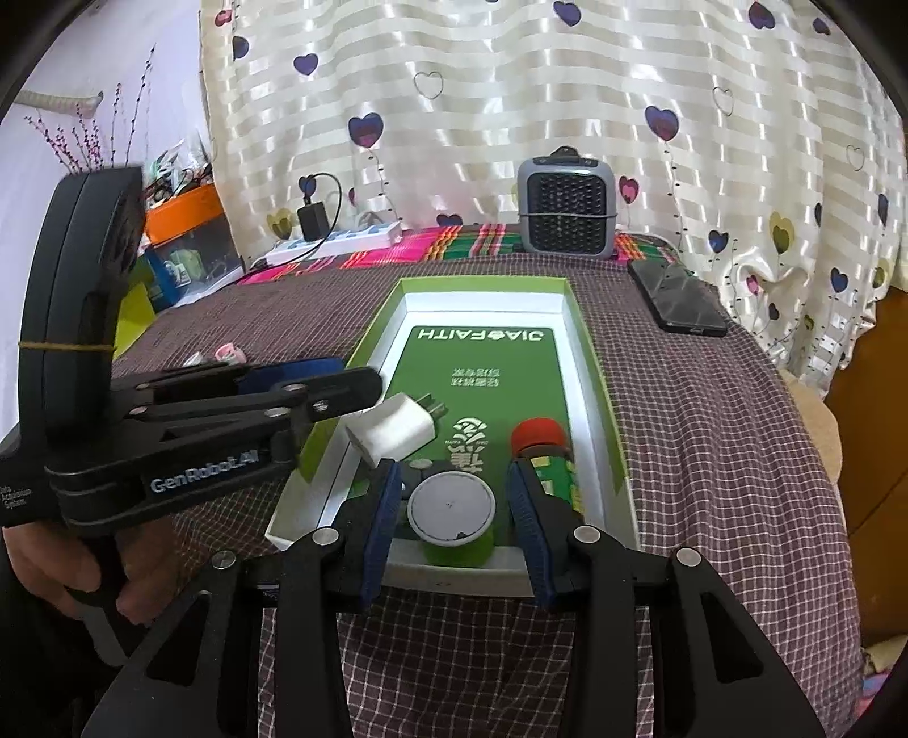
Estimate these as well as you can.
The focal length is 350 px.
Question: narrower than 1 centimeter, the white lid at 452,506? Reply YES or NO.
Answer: NO

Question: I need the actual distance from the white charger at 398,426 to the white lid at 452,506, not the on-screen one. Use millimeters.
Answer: roughly 65 millimeters

